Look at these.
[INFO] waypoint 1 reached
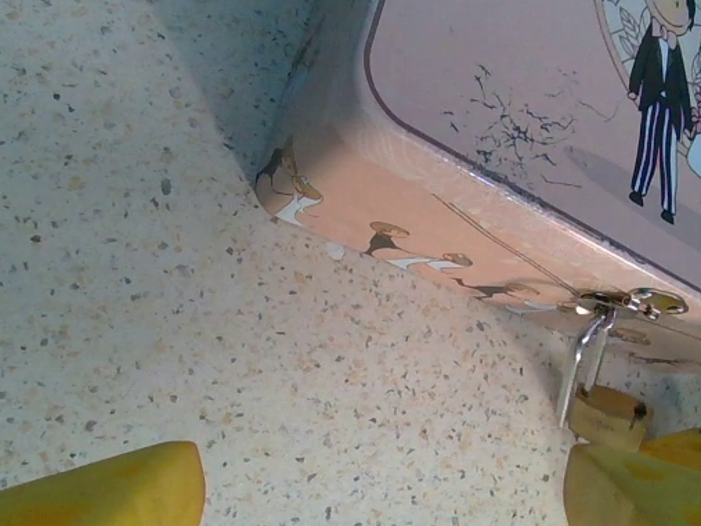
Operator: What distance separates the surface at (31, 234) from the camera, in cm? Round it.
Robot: 16
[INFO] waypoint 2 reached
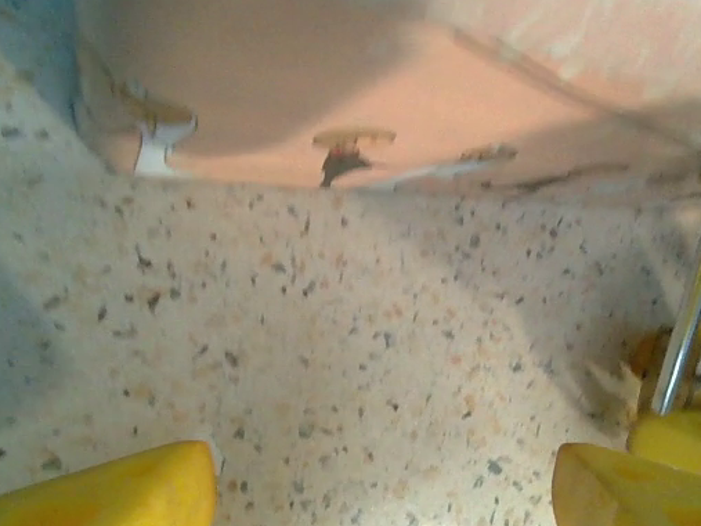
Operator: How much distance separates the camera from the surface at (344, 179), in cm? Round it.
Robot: 11
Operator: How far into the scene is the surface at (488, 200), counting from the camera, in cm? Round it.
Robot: 14
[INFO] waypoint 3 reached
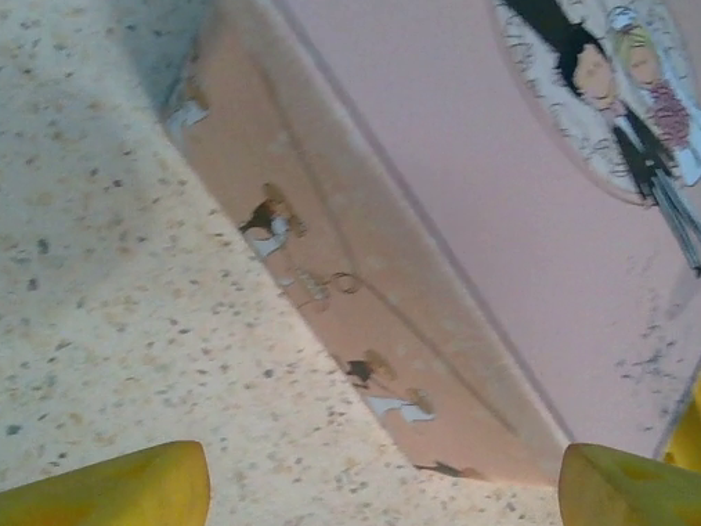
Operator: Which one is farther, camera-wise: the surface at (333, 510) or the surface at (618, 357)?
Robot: surface at (333, 510)
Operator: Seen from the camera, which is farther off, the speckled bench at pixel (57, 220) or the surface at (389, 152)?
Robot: speckled bench at pixel (57, 220)
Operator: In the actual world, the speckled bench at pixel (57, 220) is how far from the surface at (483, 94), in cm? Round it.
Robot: 13
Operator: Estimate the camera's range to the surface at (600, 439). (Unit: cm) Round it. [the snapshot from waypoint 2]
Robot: 15
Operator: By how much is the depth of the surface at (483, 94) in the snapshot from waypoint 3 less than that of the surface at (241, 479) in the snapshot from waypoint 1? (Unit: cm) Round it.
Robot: 3
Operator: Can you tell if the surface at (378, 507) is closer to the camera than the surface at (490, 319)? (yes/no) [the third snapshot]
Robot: No.
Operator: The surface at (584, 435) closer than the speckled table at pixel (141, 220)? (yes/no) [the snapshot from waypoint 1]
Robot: No.
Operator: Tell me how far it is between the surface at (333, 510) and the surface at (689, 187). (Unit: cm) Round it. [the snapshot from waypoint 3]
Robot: 17
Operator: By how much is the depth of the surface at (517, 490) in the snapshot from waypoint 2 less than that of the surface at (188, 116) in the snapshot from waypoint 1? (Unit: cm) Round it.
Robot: 5
